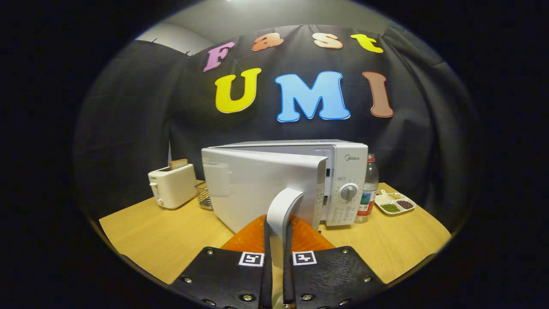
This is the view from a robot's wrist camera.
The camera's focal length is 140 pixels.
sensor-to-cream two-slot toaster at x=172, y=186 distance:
39.4 cm
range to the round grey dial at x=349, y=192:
26.3 cm
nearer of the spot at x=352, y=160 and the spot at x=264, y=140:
The spot at x=352, y=160
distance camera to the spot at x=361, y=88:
50.3 cm
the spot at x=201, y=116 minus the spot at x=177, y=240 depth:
49.3 cm
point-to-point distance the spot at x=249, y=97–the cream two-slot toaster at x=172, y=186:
59.3 cm
